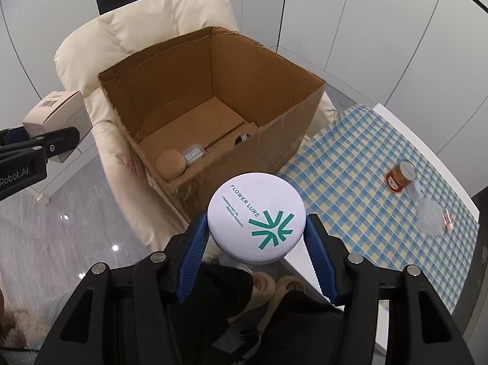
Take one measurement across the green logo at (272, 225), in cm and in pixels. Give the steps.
True size ≈ 1.9 cm
Edge pixels: (264, 211), (282, 241)
Size in pixels = √((282 - 264)² + (241 - 211)²) = 35 px
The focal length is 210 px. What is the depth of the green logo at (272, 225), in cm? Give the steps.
Distance = focal length × true size / size in pixels = 210 × 1.9 / 35 = 11.4 cm
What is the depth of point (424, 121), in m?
0.915
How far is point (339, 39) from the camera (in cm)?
104.1
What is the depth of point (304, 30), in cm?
117.4
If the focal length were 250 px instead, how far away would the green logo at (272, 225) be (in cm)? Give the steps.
Distance = focal length × true size / size in pixels = 250 × 1.9 / 35 = 13.6 cm
